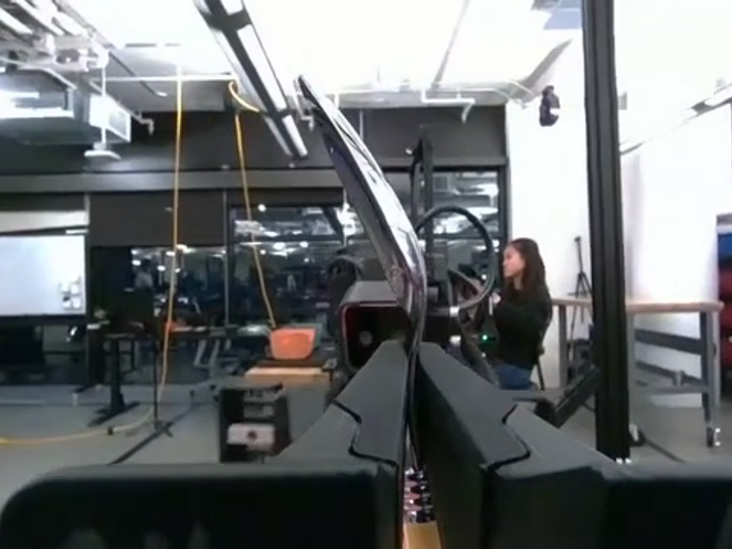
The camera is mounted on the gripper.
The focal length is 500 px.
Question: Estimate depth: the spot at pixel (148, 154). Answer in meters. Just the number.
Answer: 4.83

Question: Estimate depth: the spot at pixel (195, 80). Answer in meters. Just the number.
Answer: 4.36

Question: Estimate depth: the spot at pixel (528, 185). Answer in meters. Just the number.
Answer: 5.12

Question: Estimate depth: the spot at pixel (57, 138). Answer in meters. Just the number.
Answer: 4.54

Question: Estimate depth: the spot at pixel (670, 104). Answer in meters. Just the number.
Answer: 3.78

